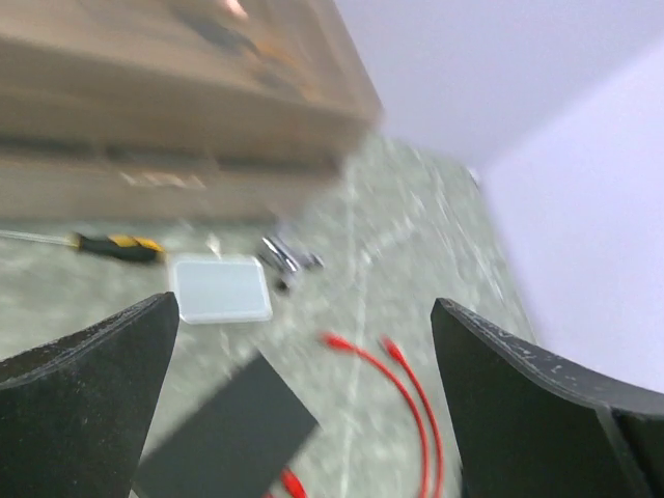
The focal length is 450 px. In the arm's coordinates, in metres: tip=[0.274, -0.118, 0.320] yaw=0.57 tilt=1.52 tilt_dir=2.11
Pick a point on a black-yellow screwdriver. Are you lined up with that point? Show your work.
Black-yellow screwdriver: pixel (129, 248)
Where the gripper would land if it went straight down: (100, 457)
Gap right in the image ≈ -0.030 m, after correcting for the viewing angle (in raw pixels, the point is right of the landing spot)
Gap up in the image ≈ 0.179 m
Image right, in the arm's axes = (cos(yaw), sin(yaw)) = (cos(0.57), sin(0.57)) = (0.842, 0.540)
Image up, in the arm's axes = (-sin(yaw), cos(yaw)) = (-0.540, 0.842)
Move = gap right * image right + gap up * image up = -0.030 * (0.842, 0.540) + 0.179 * (-0.540, 0.842) = (-0.122, 0.135) m
New position = tip + move = (0.274, -0.118) + (-0.122, 0.135) = (0.152, 0.017) m
Length of the move = sqrt((-0.122)^2 + 0.135^2) = 0.182 m
Lined up (within 0.02 m)? 0.182 >= 0.02, so no
